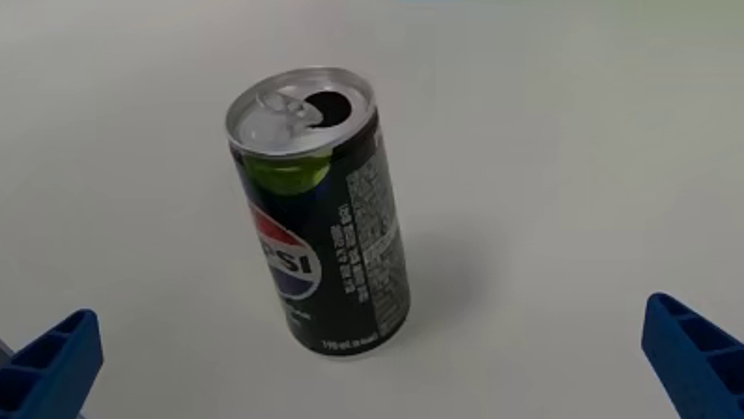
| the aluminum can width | 50 mm. |
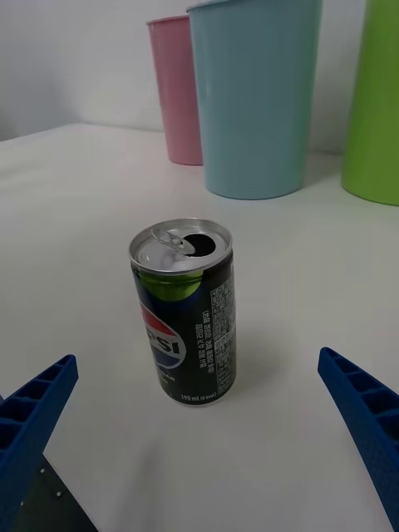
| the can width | 50 mm. |
